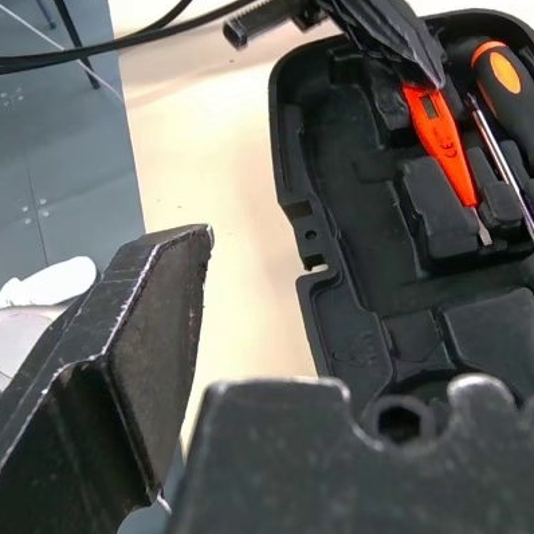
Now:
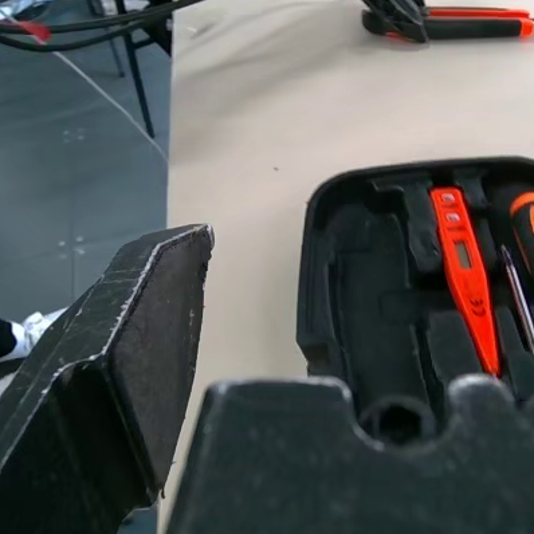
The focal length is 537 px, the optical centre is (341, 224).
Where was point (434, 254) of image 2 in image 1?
[401, 111]
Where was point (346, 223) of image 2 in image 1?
[310, 96]
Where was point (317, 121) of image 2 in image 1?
hidden
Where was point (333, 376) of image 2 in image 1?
[318, 228]
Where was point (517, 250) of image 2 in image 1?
[481, 96]
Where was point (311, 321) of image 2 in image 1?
[290, 183]
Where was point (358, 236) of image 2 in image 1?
[324, 108]
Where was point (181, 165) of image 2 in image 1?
[133, 70]
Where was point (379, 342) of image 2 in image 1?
[358, 200]
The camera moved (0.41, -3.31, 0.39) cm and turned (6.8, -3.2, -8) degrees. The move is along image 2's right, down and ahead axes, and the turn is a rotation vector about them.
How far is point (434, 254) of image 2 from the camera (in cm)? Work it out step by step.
Match in image 1: (401, 111)
Lens distortion: small
Corrected for the turn = (401, 111) rotated by (-6.8, 3.2, 8) degrees = (441, 187)
Parallax in y = 187 - 254 = -67 px
Pixels from centre = 187 - 224 = -37 px
Depth = (focal length * move down - pixels from centre * move ahead) / parallax = (537 * (-3.31) - (-37) * 0.39) / (-67) = (-1777.47 - (-14.43)) / (-67) = -1763.04 / (-67) = 26.3 cm
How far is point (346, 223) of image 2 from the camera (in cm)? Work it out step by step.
Match in image 1: (310, 96)
Lens distortion: small
Corrected for the turn = (310, 96) rotated by (-6.8, 3.2, 8) degrees = (354, 161)
Parallax in y = 161 - 223 = -62 px
Pixels from centre = 161 - 224 = -63 px
Depth = (focal length * move down - pixels from centre * move ahead) / parallax = (537 * (-3.31) - (-63) * 0.39) / (-62) = (-1777.47 - (-24.57)) / (-62) = -1752.9 / (-62) = 28.3 cm
